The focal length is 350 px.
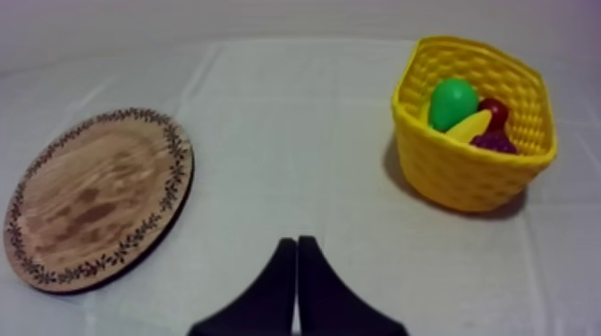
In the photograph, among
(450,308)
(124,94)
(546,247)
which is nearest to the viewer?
(450,308)

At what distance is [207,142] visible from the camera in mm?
437

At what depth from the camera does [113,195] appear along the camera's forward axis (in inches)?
14.99

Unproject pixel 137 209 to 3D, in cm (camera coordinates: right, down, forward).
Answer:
(-19.8, 4.6, 36.1)

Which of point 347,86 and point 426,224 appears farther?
point 347,86

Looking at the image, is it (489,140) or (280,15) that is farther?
(280,15)

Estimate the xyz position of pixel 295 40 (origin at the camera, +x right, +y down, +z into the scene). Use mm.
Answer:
(-28, -238, 612)

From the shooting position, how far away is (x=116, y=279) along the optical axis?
30.8 centimetres

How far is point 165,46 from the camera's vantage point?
0.64 metres

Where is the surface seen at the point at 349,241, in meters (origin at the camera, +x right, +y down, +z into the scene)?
(0.038, 0.071, 0.337)

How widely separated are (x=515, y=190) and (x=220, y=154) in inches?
13.45

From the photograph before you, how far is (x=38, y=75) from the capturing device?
62.7 centimetres

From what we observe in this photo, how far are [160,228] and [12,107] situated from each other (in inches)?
22.69

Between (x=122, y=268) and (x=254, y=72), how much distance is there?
0.36 metres

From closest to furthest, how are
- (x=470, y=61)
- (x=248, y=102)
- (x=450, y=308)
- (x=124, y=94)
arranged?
(x=450, y=308), (x=470, y=61), (x=248, y=102), (x=124, y=94)

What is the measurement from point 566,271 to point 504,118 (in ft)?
0.68

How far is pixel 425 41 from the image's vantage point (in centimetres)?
40.4

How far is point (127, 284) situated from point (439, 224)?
12.94 inches

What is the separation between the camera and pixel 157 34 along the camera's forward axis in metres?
0.63

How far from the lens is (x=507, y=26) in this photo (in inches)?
22.12

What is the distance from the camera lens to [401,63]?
554mm

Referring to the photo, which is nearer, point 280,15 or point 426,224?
point 426,224

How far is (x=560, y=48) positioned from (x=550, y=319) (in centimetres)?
58.8
